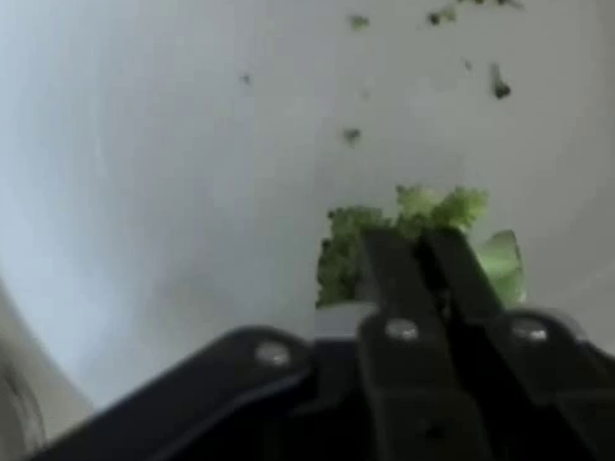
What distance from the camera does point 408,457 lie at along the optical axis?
0.095m

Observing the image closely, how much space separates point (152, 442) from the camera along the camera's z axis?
0.333 ft

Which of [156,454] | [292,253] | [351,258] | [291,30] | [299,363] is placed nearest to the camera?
[156,454]

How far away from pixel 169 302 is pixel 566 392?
113mm

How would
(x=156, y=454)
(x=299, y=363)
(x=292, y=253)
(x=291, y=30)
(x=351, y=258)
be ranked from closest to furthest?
(x=156, y=454)
(x=299, y=363)
(x=351, y=258)
(x=291, y=30)
(x=292, y=253)

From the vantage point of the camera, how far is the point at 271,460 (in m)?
0.122

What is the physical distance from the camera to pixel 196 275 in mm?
212

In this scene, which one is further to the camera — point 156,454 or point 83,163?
point 83,163

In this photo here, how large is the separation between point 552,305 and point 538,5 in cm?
7.2

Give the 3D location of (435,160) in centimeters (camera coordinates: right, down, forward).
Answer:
(3.0, -1.7, 21.9)

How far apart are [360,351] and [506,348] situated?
2.0 centimetres

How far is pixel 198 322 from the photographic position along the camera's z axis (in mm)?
210

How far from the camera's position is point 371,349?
0.124m

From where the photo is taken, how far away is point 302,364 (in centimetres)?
12.0

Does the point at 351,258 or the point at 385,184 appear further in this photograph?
the point at 385,184

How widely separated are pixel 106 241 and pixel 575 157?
109mm

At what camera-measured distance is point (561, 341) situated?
129mm

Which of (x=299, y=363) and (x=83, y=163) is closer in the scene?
(x=299, y=363)

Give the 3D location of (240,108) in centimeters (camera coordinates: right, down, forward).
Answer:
(-1.5, -2.8, 20.9)

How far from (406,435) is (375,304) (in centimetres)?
4.6

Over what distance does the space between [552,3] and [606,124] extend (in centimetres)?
3.1

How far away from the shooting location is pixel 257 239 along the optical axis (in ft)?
0.724

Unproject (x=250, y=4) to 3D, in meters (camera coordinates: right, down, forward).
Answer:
(-0.012, -0.049, 0.197)
